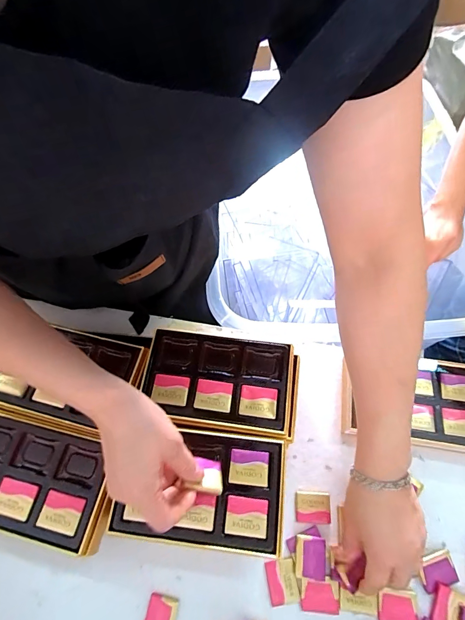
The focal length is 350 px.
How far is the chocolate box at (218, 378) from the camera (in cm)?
39.1
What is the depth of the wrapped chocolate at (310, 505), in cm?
41.2
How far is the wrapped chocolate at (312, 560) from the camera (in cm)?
38.7
